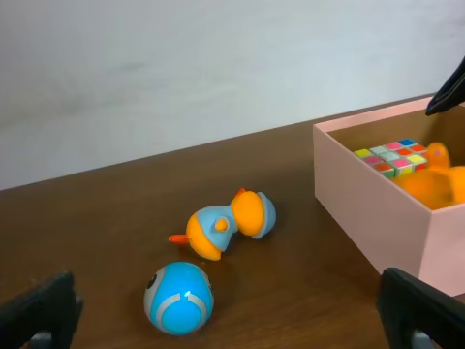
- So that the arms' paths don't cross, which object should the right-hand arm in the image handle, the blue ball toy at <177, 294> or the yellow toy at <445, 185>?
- The yellow toy
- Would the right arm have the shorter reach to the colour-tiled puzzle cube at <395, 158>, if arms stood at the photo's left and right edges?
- Yes
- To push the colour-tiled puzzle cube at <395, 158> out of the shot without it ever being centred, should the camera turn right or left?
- Left
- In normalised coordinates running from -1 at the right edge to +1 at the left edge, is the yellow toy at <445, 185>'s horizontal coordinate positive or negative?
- Negative
